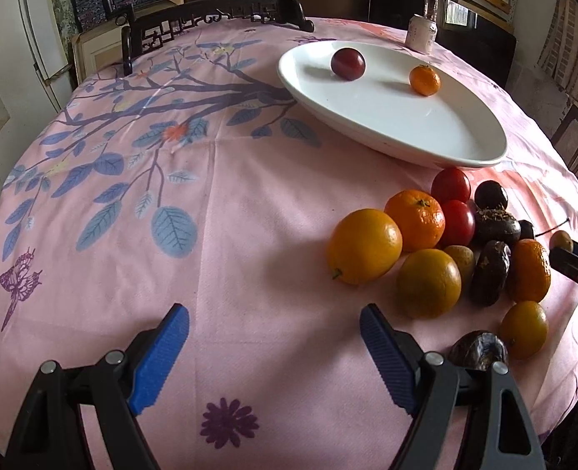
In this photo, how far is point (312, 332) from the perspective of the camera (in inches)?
4.64

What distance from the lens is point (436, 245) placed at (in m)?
0.139

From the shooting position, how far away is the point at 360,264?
0.113 meters

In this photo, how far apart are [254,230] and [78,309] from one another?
12.3cm

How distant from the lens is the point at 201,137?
7.62 inches

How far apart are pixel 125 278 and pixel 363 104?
0.249 meters

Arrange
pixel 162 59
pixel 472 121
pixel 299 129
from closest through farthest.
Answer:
pixel 299 129 → pixel 472 121 → pixel 162 59

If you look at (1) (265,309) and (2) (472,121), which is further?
(2) (472,121)

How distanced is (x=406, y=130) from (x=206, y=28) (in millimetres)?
521

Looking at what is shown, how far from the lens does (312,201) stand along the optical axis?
0.161 m

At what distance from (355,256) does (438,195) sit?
0.093m

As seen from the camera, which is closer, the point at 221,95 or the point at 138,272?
the point at 138,272

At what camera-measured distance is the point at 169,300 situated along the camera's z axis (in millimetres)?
122

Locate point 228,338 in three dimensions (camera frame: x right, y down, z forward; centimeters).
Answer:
(-2.9, 5.0, 11.4)

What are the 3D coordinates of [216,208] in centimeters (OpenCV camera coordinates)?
(-4.5, -1.7, 15.5)

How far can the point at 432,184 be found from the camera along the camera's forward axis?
16.4 cm

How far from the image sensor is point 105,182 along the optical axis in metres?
0.169

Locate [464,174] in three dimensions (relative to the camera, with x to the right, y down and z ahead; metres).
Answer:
(0.125, -0.043, 0.148)

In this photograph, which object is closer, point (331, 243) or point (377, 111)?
point (331, 243)

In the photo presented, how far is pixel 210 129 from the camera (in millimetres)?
200

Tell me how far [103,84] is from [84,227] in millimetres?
343

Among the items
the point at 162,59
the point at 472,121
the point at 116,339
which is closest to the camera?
the point at 116,339

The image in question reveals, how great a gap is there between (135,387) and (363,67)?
32.2 cm
